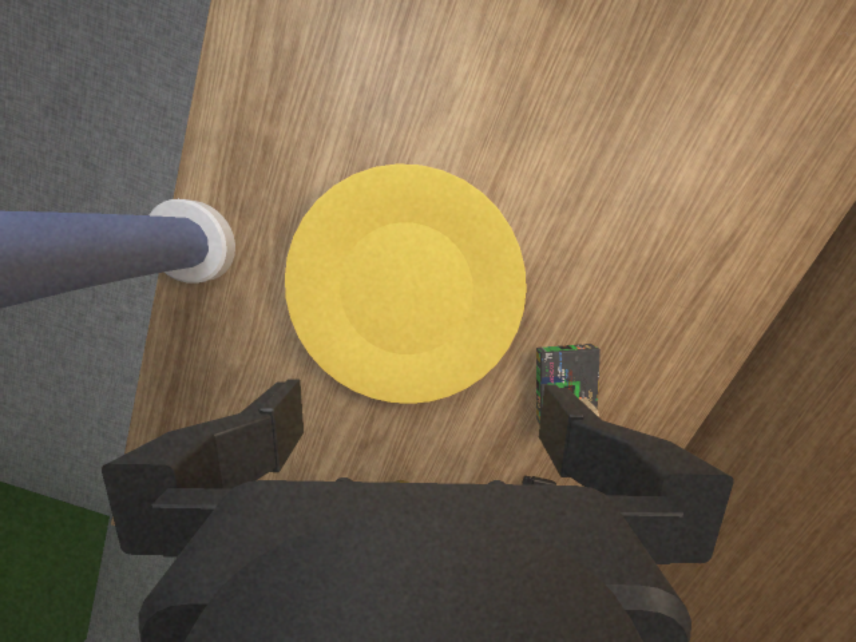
The forward offset of the box at 569,371 from the gripper's fingertips along the approach axis is 24.5 centimetres.
The distance from the fingertips to the plate at 405,284 is 26.9 centimetres.
The lateral offset of the USB stick at 538,480 from the gripper fingertips is 15.0 centimetres right.
Aligning the TCP with the box at 569,371 requires a shift to the right.
In the wrist camera view, aligning the jaws with the point at 446,88 takes a move of 2.2 centimetres right and 21.0 centimetres up.
Lining up the fingers on the point at 434,206 means moving them 1.0 centimetres right and 9.6 centimetres up.
To be level with the USB stick at 538,480, the gripper must still advance 26.1 centimetres.
